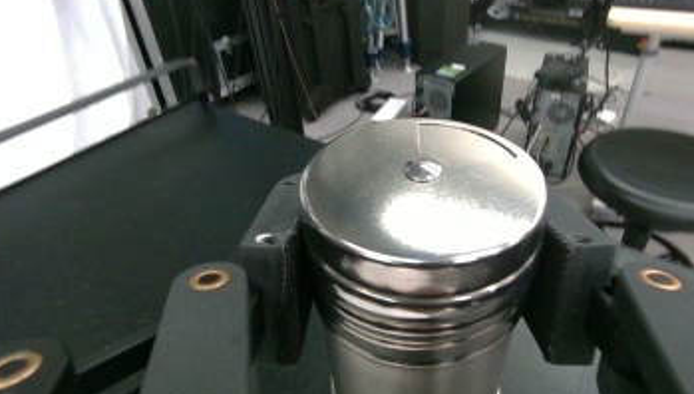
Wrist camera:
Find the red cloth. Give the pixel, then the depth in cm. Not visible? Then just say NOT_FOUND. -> NOT_FOUND
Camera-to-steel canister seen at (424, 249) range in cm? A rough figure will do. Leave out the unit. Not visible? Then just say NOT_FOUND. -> 6
